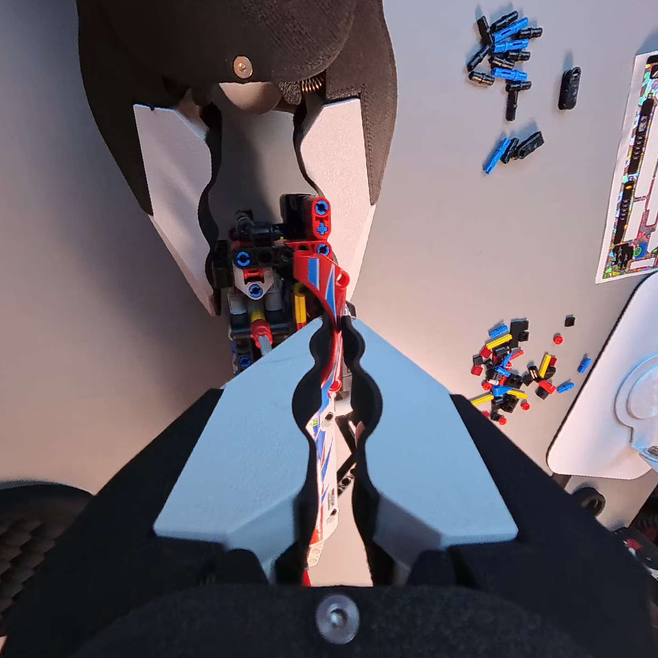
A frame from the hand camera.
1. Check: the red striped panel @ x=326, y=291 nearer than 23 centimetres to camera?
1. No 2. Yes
2
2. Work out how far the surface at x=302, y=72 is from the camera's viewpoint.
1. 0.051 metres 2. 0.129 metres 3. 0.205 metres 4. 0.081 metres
2
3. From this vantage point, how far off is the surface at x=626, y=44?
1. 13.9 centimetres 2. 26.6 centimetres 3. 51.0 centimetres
2
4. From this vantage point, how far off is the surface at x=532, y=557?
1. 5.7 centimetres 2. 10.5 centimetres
1
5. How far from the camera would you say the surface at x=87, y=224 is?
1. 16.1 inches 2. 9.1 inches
2
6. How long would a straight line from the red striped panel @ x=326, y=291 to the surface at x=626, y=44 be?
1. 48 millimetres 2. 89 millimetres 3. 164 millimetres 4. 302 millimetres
4
